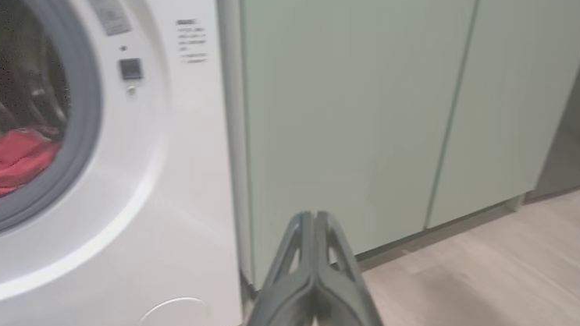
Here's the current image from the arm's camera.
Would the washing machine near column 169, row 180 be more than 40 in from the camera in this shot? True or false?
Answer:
False
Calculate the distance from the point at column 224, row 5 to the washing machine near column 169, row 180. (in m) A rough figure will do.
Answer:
They're about 0.23 m apart.
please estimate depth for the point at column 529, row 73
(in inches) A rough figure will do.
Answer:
Roughly 33 in.
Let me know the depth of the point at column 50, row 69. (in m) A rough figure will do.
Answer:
It's about 0.44 m away.
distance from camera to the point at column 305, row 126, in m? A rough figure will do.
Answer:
Its depth is about 0.61 m.
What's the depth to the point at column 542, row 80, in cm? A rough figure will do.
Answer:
The camera is 88 cm from the point at column 542, row 80.
